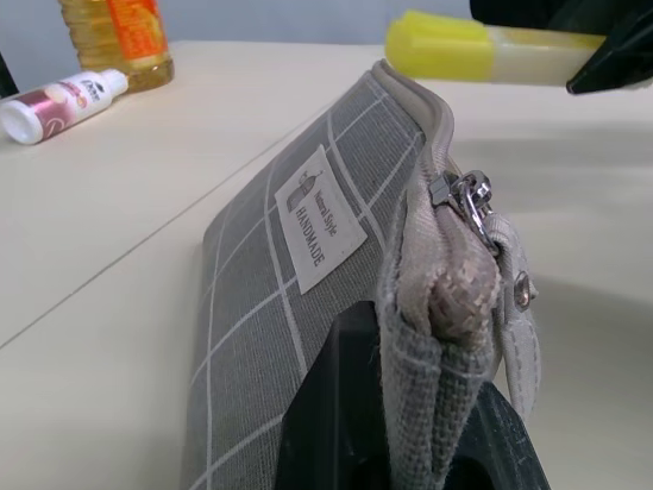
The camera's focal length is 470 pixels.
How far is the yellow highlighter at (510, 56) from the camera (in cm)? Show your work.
Physical size ≈ 7.5 cm
Endpoints: (387, 40), (580, 66)
Apparent size = √((580 - 387)² + (66 - 40)²) = 195 px
Distance from the camera = focal length × physical size / apparent size = 470 × 7.5 / 195 = 18.1 cm
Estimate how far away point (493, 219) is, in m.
0.077
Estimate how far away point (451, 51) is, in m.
0.169
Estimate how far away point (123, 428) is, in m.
0.177
